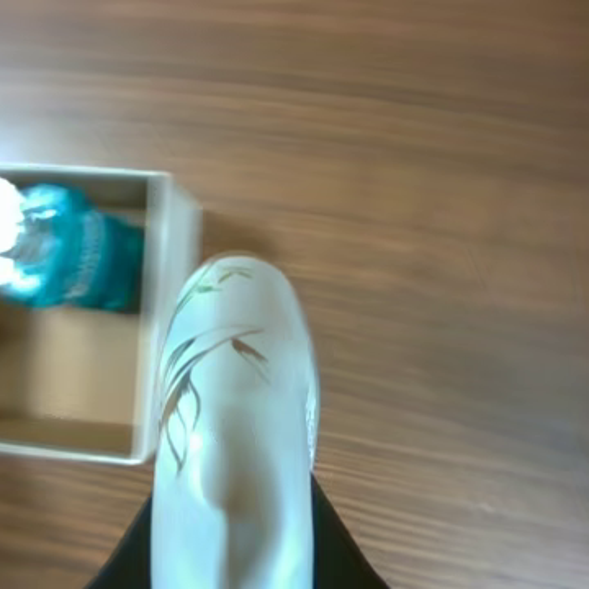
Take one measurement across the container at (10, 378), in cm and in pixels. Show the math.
Actual size: about 19.0 cm
Edges: (24, 453), (50, 165)
Size in pixels = sqrt((50 - 24)^2 + (453 - 165)^2) = 289 px
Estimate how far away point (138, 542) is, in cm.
6.4
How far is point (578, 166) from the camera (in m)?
0.408
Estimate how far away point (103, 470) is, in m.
0.435
